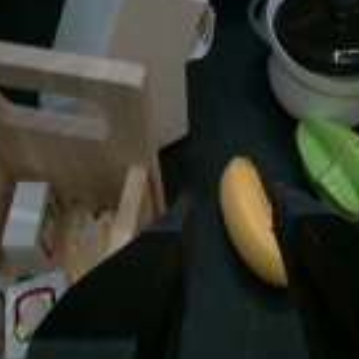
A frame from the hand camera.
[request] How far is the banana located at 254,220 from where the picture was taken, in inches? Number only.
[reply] 10.4
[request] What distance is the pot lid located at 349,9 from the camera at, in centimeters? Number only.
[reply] 27.9
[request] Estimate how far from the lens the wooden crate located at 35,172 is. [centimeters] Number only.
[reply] 27.2
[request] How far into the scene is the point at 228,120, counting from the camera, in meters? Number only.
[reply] 0.333
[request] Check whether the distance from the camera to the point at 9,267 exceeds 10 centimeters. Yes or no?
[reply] yes
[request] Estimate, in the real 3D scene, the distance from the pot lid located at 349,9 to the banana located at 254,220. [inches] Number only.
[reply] 5.3
